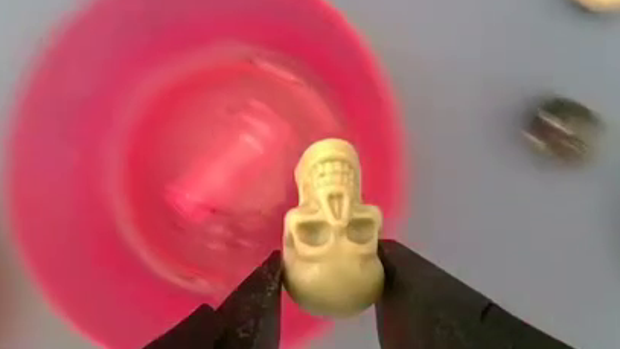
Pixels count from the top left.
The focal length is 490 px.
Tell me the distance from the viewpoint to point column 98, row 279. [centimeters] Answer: 15.7
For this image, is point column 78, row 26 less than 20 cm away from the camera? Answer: yep
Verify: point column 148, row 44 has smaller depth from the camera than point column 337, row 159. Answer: nope
